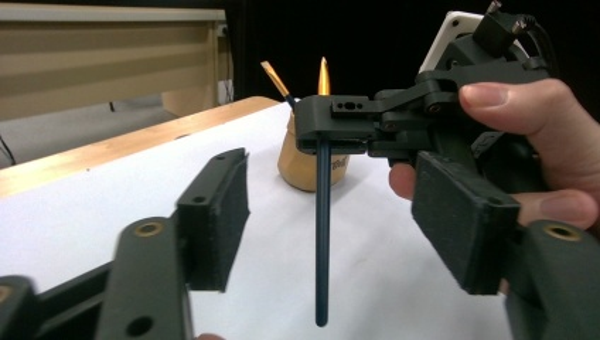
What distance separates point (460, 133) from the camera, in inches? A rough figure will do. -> ~6 in
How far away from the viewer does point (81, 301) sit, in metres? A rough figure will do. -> ~0.06 m
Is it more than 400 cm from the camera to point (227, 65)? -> no
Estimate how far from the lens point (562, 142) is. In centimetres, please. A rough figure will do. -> ~13 cm
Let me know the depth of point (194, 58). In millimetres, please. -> ~1689 mm
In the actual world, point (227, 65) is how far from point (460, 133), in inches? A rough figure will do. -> ~73 in
